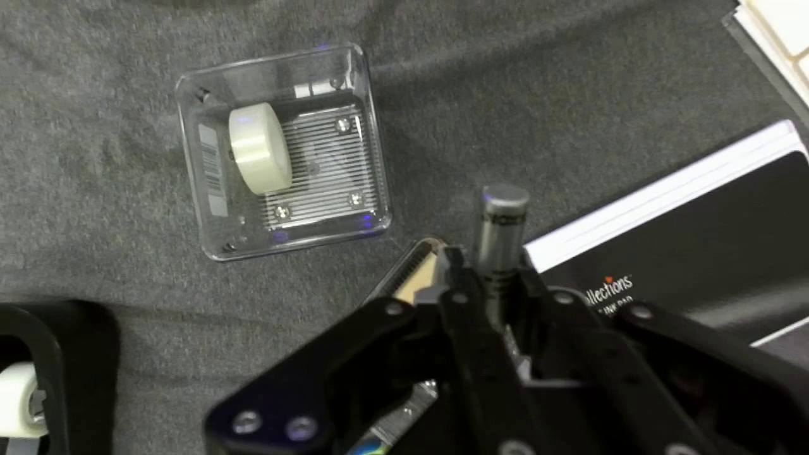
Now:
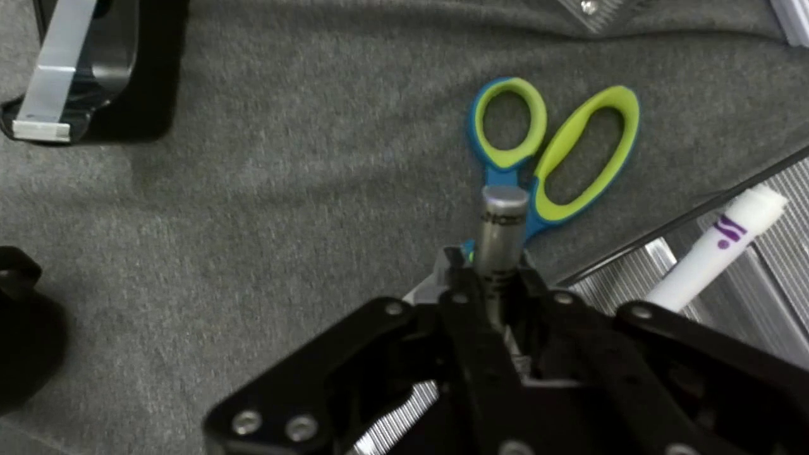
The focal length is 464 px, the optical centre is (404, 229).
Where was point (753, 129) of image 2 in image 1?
out of view
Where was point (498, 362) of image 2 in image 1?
on the gripper
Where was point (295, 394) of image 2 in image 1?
on the gripper
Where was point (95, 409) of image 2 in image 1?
out of view
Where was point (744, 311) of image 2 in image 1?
out of view
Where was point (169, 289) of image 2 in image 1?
out of view
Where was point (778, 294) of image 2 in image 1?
out of view
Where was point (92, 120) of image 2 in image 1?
out of view
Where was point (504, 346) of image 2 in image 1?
on the gripper
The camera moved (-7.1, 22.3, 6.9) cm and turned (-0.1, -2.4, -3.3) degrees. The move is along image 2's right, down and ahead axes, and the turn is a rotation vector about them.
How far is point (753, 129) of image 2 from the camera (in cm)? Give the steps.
Match in image 1: out of view, so can't triangulate
Depth by eye ≈ 24.1 cm
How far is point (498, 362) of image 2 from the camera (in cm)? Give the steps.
Match in image 1: it moves with the camera, so can't triangulate
Depth by eye ≈ 9.4 cm
